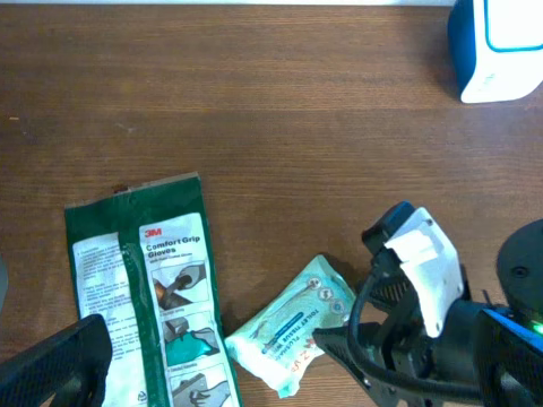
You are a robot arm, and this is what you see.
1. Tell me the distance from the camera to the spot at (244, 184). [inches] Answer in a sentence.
The camera's distance to the spot at (244, 184) comes out to 15.4 inches.
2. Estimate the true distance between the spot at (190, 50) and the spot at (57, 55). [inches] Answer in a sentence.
Taking depth into account, the spot at (190, 50) and the spot at (57, 55) are 5.9 inches apart.
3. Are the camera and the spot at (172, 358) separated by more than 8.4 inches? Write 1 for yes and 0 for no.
1
